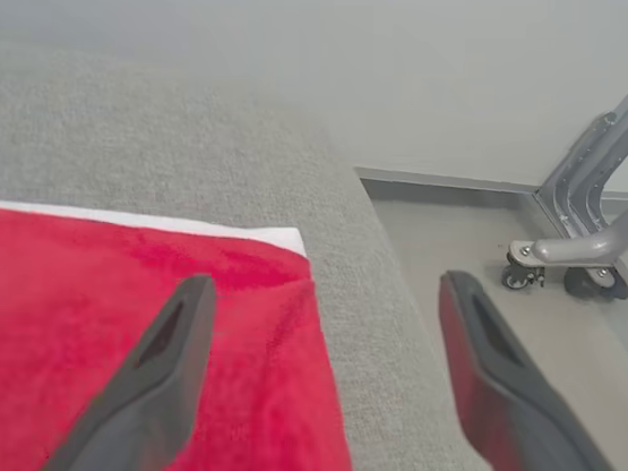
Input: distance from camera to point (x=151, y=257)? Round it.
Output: Approximately 7 in
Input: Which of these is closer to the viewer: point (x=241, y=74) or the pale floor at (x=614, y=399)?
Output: Point (x=241, y=74)
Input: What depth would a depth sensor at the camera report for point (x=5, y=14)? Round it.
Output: Approximately 21 in
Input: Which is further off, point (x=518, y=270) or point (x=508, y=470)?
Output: Point (x=518, y=270)
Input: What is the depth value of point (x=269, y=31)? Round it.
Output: Approximately 24 in
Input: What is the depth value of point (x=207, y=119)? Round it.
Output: Approximately 12 in
